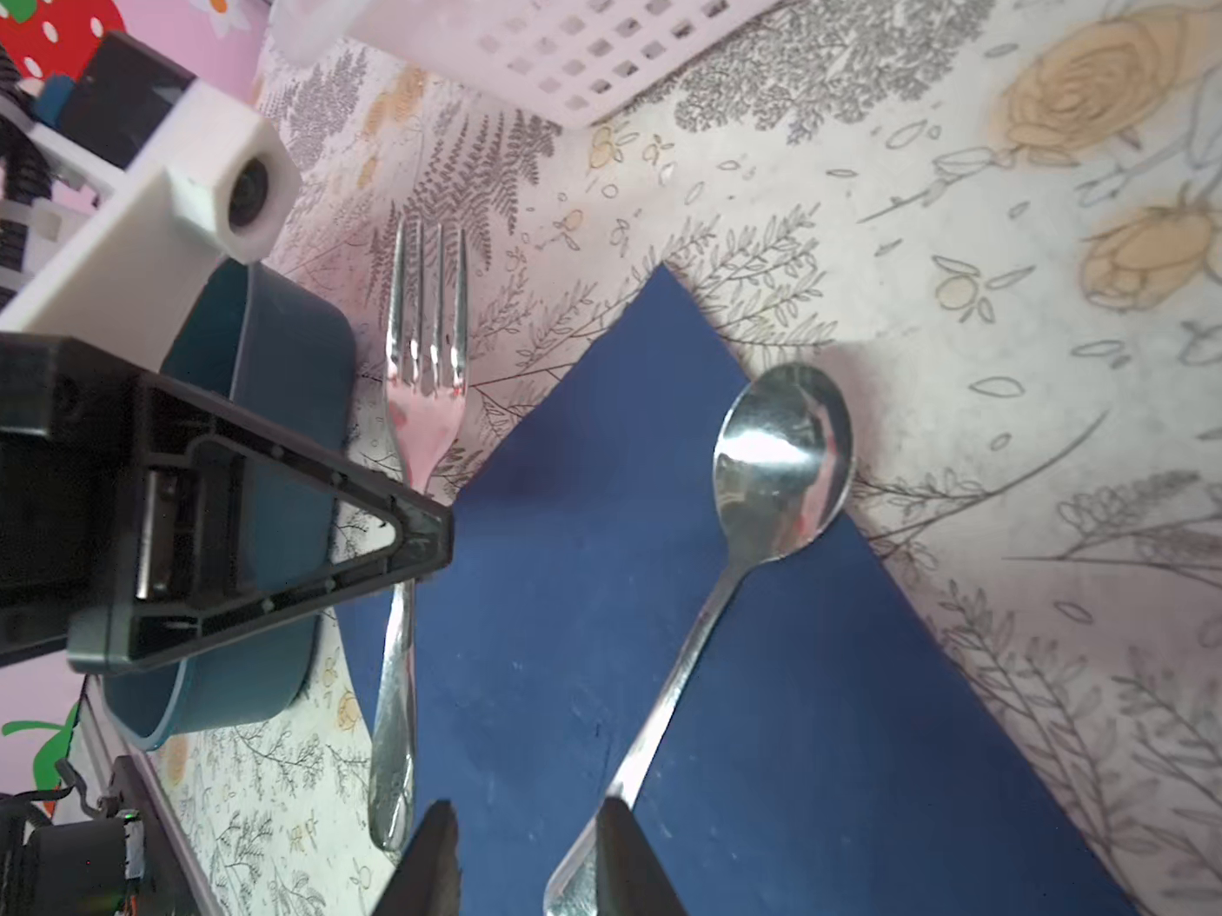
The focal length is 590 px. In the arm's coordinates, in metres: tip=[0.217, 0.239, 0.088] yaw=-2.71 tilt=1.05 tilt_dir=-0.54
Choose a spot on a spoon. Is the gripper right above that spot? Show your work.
Spoon: pixel (787, 440)
Where the gripper would land: (729, 792)
Offset right in the picture ~ 0.029 m
Offset up in the picture ~ 0.077 m
Picture right, in the arm's axes = (cos(yaw), sin(yaw)) = (cos(-2.71), sin(-2.71)) = (-0.908, -0.418)
Picture up, in the arm's axes = (-sin(yaw), cos(yaw)) = (0.418, -0.908)
Move = offset right * picture right + offset up * picture up = 0.029 * (-0.908, -0.418) + 0.077 * (0.418, -0.908) = (0.006, -0.082) m
Goal = tip + move = (0.217, 0.239) + (0.006, -0.082) = (0.223, 0.157) m
Distance to move = sqrt(0.006**2 + (-0.082)**2) = 0.082 m
Lined up (within 0.02 m)? 0.082 >= 0.02, so no
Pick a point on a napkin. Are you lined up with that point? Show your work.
Napkin: pixel (897, 892)
Where the gripper would land: (729, 792)
Offset right in the picture ~ 0.034 m
Offset up in the picture ~ -0.015 m
Picture right, in the arm's axes = (cos(yaw), sin(yaw)) = (cos(-2.71), sin(-2.71)) = (-0.908, -0.418)
Picture up, in the arm's axes = (-sin(yaw), cos(yaw)) = (0.418, -0.908)
Move = offset right * picture right + offset up * picture up = 0.034 * (-0.908, -0.418) + (-0.015) * (0.418, -0.908) = (-0.037, -0.001) m
Goal = tip + move = (0.217, 0.239) + (-0.037, -0.001) = (0.180, 0.238) m
Distance to move = sqrt((-0.037)**2 + (-0.001)**2) = 0.037 m
Lined up (within 0.02 m)? 0.037 >= 0.02, so no
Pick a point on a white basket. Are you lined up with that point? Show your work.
White basket: pixel (561, 52)
Where the gripper would land: (729, 792)
Offset right in the picture ~ -0.008 m
Offset up in the picture ~ 0.200 m
Picture right, in the arm's axes = (cos(yaw), sin(yaw)) = (cos(-2.71), sin(-2.71)) = (-0.908, -0.418)
Picture up, in the arm's axes = (-sin(yaw), cos(yaw)) = (0.418, -0.908)
Move = offset right * picture right + offset up * picture up = -0.008 * (-0.908, -0.418) + 0.200 * (0.418, -0.908) = (0.091, -0.178) m
Goal = tip + move = (0.217, 0.239) + (0.091, -0.178) = (0.308, 0.061) m
Distance to move = sqrt(0.091**2 + (-0.178)**2) = 0.200 m
Lined up (within 0.02 m)? 0.200 >= 0.02, so no
